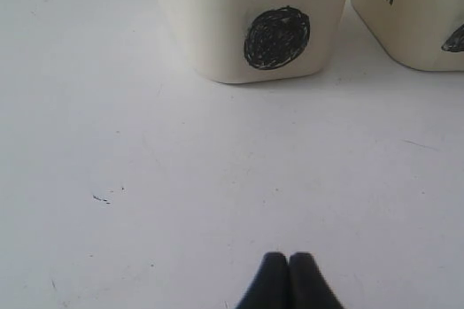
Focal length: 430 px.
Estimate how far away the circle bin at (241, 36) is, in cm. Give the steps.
True span ≈ 18.0 cm
Edges: (173, 29), (336, 29)
Span in pixels = 336 - 173 = 163 px
Distance from the camera = focal length * true span / span in pixels = 430 * 18.0 / 163 = 47.5 cm
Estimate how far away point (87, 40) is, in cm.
51.0
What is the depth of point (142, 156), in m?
0.374
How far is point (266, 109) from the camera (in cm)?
45.3
